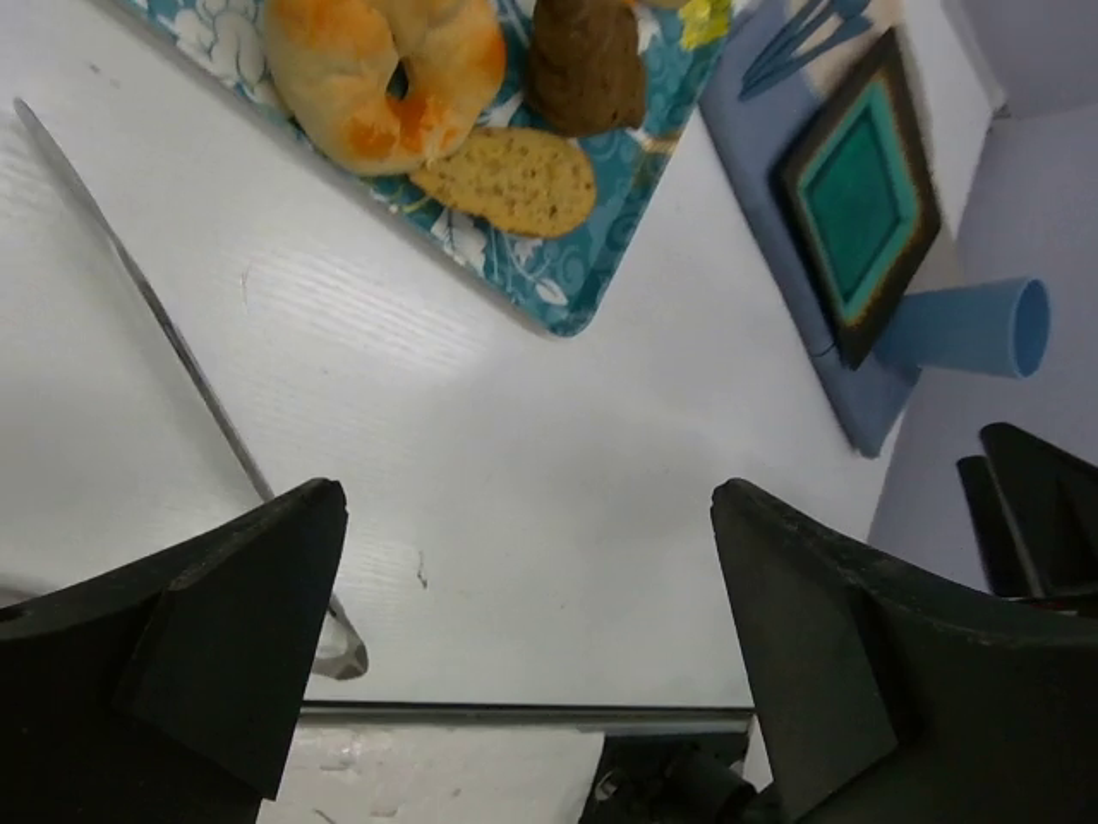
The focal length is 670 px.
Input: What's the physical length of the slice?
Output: About 8.4 cm.
